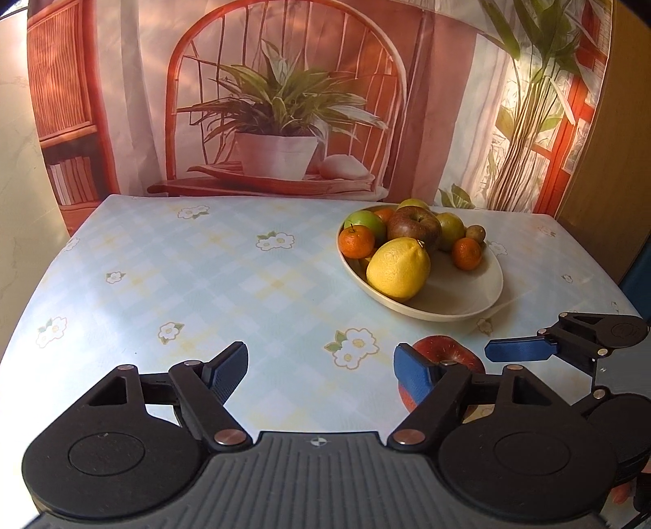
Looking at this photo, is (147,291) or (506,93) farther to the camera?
(506,93)

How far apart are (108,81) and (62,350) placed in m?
0.446

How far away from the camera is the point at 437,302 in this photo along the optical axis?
29.0 centimetres

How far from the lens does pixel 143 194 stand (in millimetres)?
515

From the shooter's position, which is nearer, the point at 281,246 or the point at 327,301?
the point at 327,301

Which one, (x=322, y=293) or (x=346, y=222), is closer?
(x=322, y=293)

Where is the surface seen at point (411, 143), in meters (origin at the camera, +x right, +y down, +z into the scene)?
(0.171, -0.240, 0.505)

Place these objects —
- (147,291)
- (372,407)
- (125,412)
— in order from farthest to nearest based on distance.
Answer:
1. (147,291)
2. (372,407)
3. (125,412)

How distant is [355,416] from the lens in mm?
205

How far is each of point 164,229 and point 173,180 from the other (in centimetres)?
21.7

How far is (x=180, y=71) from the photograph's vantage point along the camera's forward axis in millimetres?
372

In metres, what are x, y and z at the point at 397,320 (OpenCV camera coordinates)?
(0.074, 0.043, 0.278)

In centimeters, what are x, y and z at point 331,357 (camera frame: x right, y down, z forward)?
(1.0, 6.8, 24.2)

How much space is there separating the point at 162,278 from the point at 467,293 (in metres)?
0.329

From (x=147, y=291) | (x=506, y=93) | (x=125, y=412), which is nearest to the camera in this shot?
(x=125, y=412)

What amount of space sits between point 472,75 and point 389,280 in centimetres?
44.5

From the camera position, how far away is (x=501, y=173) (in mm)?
548

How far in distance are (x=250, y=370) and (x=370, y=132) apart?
0.431m

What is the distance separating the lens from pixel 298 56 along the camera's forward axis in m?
0.381

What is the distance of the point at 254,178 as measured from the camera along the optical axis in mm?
525

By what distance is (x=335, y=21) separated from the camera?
0.340m

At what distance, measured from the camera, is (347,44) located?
1.211 ft

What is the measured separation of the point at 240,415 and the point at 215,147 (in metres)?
0.450
